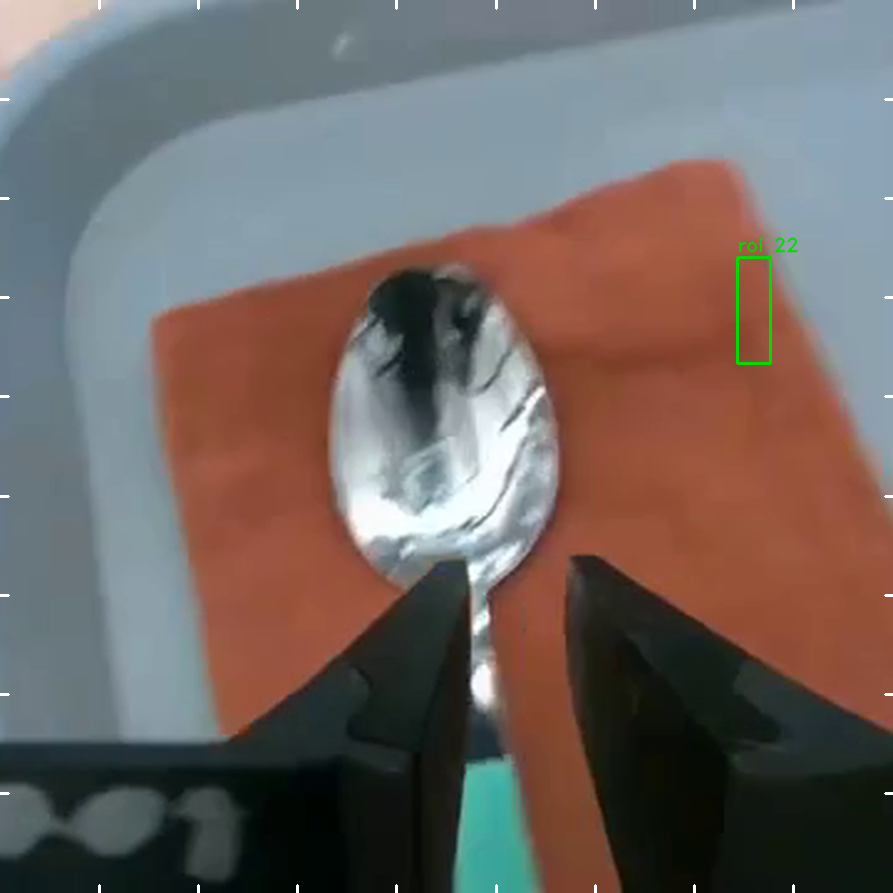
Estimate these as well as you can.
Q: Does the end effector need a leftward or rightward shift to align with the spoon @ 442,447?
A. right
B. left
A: B. left
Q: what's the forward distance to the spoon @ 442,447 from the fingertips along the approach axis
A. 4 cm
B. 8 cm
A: A. 4 cm
